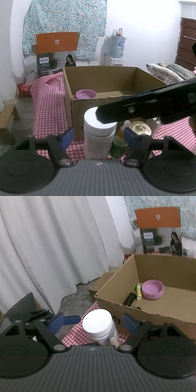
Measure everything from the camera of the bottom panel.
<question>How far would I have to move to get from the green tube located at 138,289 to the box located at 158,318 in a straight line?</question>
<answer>8.2 in</answer>
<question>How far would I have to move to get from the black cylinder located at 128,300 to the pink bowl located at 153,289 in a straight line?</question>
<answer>3.7 in</answer>
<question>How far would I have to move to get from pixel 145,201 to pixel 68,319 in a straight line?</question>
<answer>72.7 in</answer>
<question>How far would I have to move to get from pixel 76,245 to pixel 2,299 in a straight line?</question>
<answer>37.7 in</answer>
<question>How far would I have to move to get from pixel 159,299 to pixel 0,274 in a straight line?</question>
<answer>42.7 in</answer>
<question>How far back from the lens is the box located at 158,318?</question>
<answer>6.0 in</answer>
